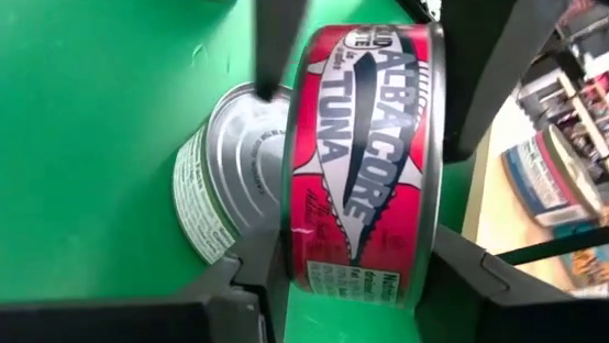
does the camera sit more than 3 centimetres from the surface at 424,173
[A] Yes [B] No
[A] Yes
